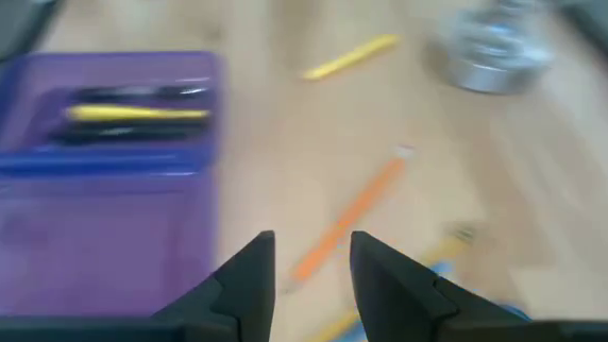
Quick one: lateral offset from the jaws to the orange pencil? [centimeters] Right: 5.9 centimetres.
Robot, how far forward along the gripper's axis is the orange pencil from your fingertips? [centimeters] 18.2 centimetres.
